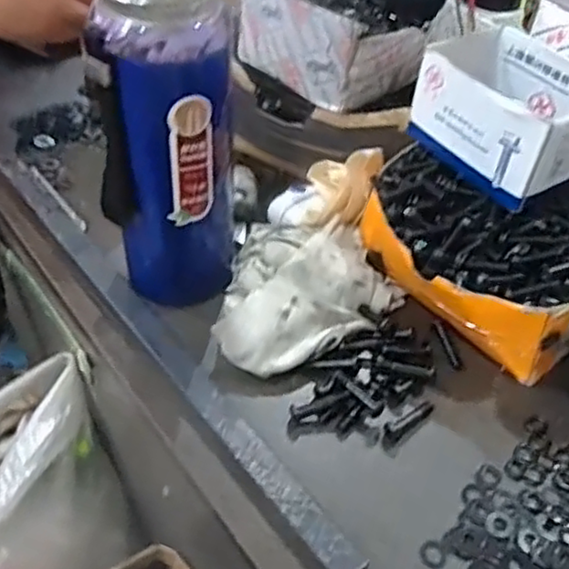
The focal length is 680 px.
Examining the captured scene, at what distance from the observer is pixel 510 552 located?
0.371 m

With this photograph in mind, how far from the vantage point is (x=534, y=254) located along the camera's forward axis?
0.435 meters

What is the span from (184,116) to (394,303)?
0.684 feet

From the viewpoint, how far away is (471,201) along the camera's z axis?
1.516 feet

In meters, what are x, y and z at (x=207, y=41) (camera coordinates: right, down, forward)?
(-0.042, -0.136, 0.383)

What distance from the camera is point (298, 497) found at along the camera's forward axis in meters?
0.383

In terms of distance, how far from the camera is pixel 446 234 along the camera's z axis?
17.73 inches

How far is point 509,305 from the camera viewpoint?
41.7cm

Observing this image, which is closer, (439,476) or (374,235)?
(439,476)

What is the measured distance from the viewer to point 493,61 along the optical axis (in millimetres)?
506

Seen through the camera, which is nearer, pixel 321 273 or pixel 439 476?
pixel 439 476

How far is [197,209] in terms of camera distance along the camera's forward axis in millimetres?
438

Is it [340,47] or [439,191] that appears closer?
[439,191]

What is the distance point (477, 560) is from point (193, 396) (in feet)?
0.631

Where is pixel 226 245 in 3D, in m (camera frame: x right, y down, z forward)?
(-0.041, -0.028, 0.493)

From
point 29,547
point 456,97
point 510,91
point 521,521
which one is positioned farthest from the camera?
point 29,547

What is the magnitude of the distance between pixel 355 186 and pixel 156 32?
197 mm

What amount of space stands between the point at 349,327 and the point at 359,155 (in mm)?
136

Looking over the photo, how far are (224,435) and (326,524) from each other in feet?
0.266

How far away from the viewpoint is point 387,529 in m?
0.384

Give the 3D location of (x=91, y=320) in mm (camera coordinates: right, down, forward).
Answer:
(-135, 25, 490)

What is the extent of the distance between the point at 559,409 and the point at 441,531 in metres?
0.123

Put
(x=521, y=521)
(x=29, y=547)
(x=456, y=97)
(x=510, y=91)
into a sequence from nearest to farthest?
(x=521, y=521)
(x=456, y=97)
(x=510, y=91)
(x=29, y=547)
